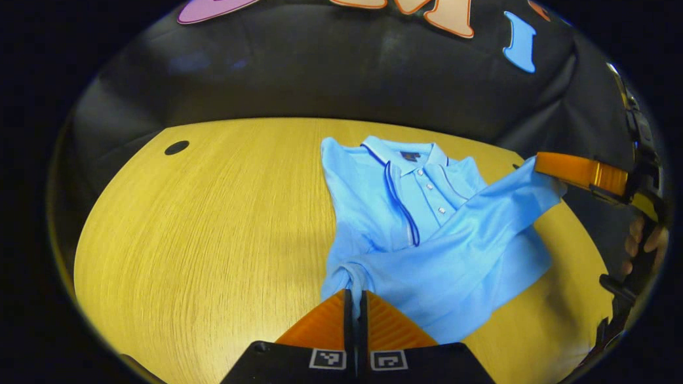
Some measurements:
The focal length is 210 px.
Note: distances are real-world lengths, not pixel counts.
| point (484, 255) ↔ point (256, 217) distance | 25.7 cm. |
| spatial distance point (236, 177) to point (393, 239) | 21.9 cm. |
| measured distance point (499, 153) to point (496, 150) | 1.7 cm. |
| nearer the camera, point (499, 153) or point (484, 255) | Point (484, 255). |
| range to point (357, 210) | 21.8 cm. |
